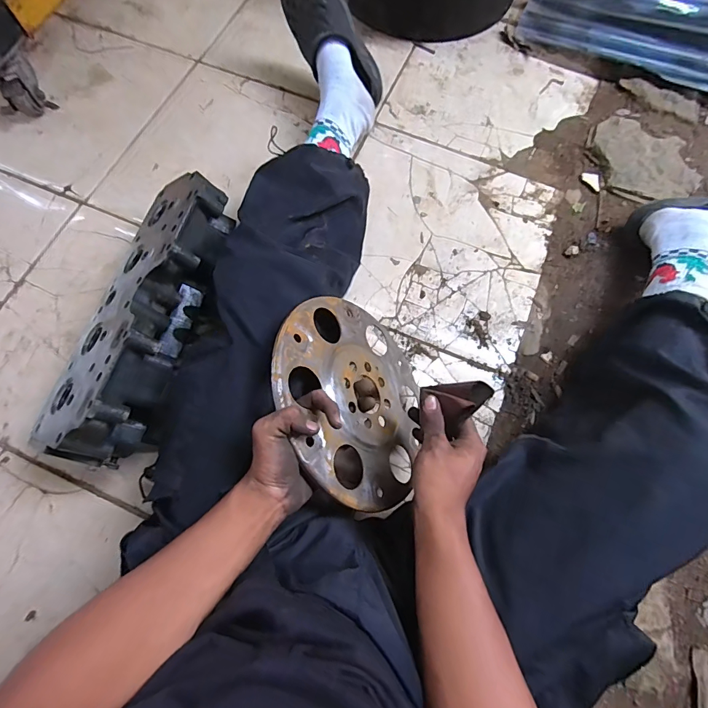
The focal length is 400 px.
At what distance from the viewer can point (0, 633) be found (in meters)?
0.514

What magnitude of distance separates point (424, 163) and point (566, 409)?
0.523 metres

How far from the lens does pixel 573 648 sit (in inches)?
14.55

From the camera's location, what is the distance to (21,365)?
0.637 meters

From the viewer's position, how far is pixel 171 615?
331 millimetres

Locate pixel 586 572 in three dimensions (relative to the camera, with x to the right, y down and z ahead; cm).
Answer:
(21.9, 20.5, 38.0)

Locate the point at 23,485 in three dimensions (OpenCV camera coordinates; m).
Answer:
(-0.473, 0.188, 0.578)

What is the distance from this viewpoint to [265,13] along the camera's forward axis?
34.85 inches

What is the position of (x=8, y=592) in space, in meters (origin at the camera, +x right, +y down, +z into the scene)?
(-0.454, 0.314, 0.531)

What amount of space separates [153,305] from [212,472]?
26.2 centimetres

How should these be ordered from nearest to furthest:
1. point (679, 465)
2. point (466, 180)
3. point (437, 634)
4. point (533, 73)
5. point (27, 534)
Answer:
1. point (437, 634)
2. point (679, 465)
3. point (27, 534)
4. point (466, 180)
5. point (533, 73)

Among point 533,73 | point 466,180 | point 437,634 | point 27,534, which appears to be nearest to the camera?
point 437,634

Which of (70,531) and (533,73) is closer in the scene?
(70,531)

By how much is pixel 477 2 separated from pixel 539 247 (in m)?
0.553

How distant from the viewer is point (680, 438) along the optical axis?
0.405 meters

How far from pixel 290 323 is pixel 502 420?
0.381 m

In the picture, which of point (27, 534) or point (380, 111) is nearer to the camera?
point (27, 534)

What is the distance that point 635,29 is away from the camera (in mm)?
869

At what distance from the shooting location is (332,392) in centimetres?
45.9

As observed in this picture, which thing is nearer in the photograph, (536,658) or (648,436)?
(536,658)

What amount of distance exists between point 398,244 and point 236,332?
1.268 ft

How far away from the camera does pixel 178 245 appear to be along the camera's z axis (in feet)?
1.692

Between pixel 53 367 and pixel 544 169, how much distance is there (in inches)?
37.07
